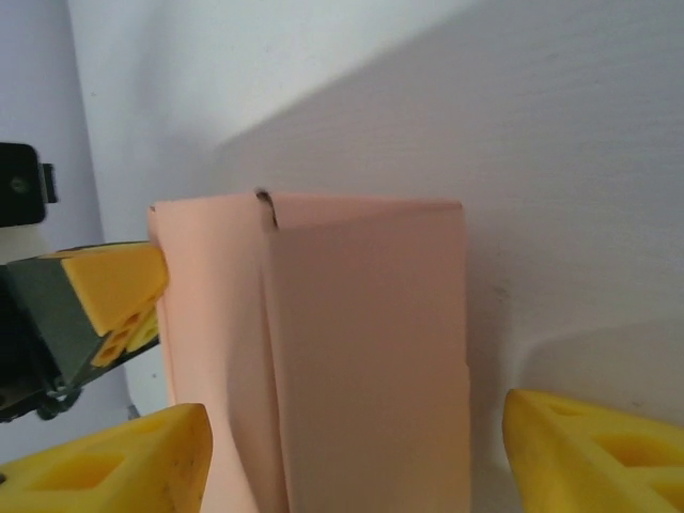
Q: Range to the spot at [47, 464]? No need to be exact.
A: 7cm
Q: How far is the spot at [325, 384] from me, looking through this camera? No need to be exact.
A: 7cm
Q: What's the depth of the spot at [651, 165] in this frame? No need to be exact.
A: 7cm
Q: Tell me the distance from the camera to the spot at [63, 457]. No need to be exact.
A: 7cm
